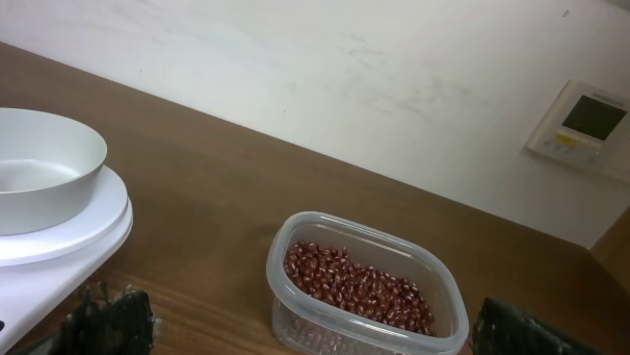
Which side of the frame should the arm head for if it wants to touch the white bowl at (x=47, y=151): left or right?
left

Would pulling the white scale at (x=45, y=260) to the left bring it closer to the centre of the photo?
no

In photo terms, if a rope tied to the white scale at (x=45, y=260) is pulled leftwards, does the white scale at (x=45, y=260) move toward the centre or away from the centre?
away from the centre

